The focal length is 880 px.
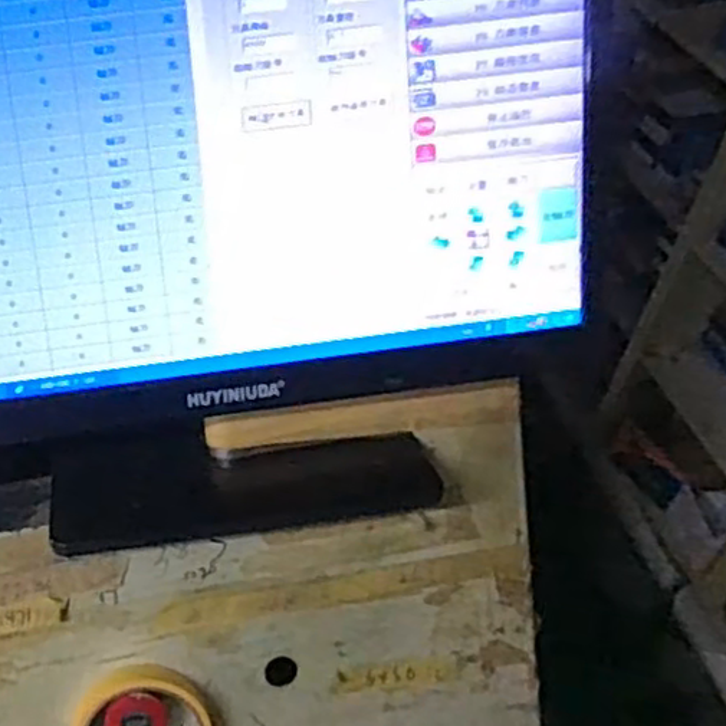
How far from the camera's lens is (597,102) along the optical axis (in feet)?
6.081

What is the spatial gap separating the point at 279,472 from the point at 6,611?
19.5 centimetres

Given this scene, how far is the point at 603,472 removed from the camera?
198.1cm

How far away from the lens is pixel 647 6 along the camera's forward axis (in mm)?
1713

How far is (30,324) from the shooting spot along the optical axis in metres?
0.459

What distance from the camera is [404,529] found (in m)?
0.586

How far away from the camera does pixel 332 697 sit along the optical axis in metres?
0.595

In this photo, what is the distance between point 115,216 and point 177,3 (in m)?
0.113

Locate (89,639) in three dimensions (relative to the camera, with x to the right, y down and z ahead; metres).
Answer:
(-0.176, 0.178, 0.535)

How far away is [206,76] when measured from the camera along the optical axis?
1.506 ft

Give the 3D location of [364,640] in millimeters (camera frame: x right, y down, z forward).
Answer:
(-4, 185, 594)

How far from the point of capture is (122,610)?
0.539 m

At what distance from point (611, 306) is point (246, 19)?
1.562m

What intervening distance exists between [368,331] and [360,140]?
10.6cm

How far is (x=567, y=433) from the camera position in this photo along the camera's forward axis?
6.681 ft

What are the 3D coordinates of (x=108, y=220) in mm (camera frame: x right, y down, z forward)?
(-139, -77, 459)
